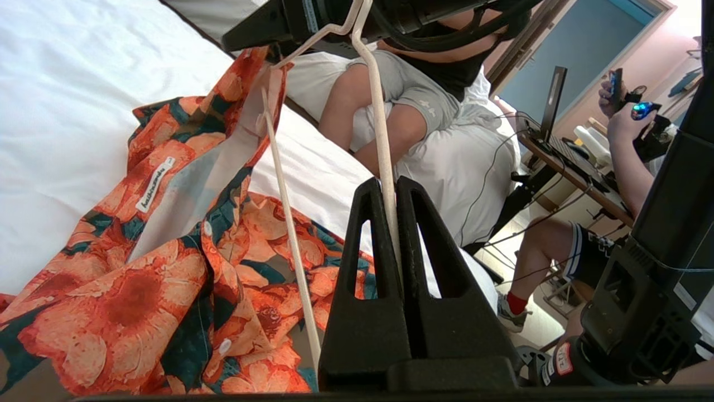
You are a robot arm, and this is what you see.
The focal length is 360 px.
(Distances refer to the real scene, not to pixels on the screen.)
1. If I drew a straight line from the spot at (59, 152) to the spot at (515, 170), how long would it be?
Approx. 131.6 centimeters.
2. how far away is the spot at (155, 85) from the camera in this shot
Approx. 55.4 centimeters.
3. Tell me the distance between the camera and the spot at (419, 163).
Approx. 125.0 centimeters.
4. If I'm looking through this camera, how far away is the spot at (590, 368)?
Approx. 40.5 centimeters.
